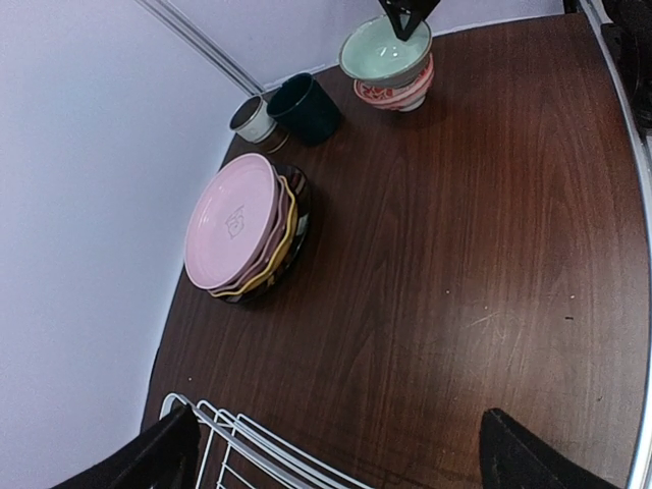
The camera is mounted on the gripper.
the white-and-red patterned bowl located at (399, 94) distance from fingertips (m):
0.384
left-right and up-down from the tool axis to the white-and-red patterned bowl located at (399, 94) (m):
right by 0.074, then up by 0.107
